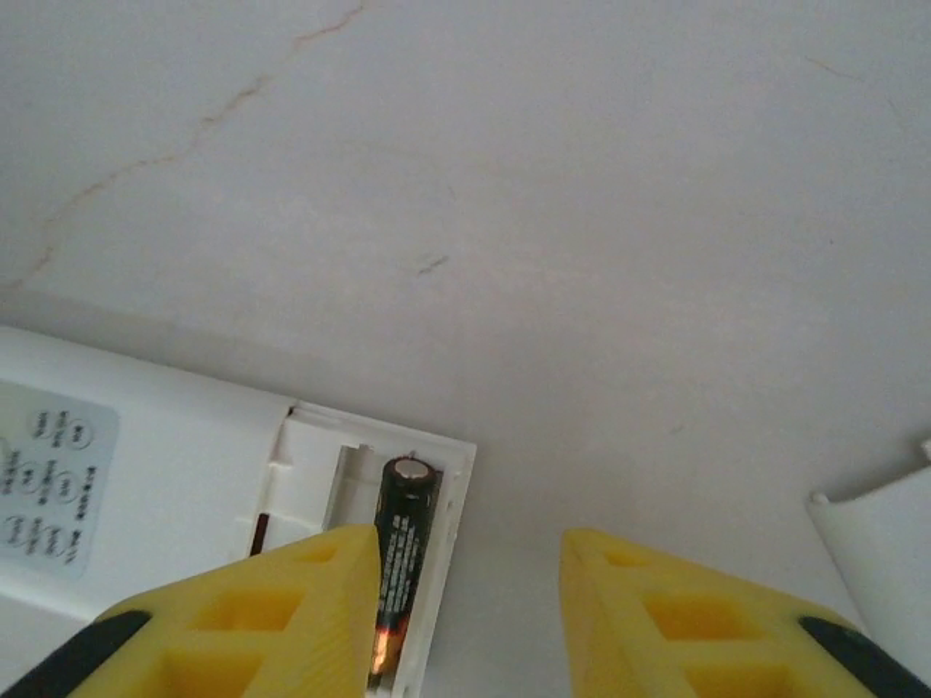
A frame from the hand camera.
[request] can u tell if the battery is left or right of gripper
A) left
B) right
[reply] A
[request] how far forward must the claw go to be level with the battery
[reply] 16 mm
